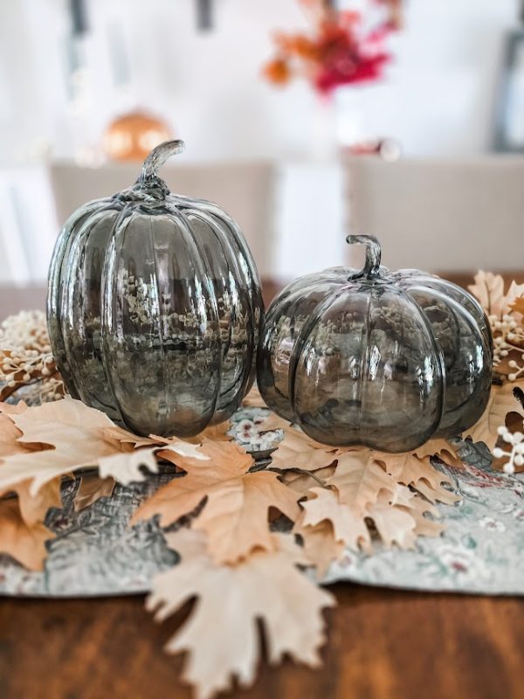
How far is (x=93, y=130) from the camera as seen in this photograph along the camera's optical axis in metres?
2.53

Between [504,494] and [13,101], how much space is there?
8.27ft

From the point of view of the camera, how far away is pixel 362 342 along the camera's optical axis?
42 cm

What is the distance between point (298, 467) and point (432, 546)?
4.2 inches

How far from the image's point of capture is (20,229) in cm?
204

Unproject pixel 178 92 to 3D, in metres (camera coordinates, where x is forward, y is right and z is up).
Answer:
(2.42, -0.32, 0.98)

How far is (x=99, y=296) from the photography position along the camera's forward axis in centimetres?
45

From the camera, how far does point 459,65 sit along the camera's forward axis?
2316 mm

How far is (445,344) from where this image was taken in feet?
1.43

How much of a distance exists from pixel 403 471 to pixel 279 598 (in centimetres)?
16

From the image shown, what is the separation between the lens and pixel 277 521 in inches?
15.5

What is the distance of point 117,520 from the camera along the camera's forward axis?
1.30 feet

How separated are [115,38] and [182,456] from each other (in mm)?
2344

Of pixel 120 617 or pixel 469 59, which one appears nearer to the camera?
pixel 120 617

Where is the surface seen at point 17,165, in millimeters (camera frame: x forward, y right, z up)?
(2324, -896, 672)

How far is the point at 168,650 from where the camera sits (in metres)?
0.29

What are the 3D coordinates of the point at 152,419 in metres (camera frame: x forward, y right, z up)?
(0.46, -0.08, -0.05)

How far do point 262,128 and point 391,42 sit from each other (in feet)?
1.83

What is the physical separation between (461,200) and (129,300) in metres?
1.01

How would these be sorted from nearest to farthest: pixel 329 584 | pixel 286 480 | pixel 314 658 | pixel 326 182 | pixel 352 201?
pixel 314 658
pixel 329 584
pixel 286 480
pixel 352 201
pixel 326 182

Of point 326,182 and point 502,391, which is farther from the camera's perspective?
point 326,182

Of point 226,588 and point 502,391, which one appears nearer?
point 226,588

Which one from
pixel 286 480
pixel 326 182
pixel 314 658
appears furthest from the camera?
pixel 326 182
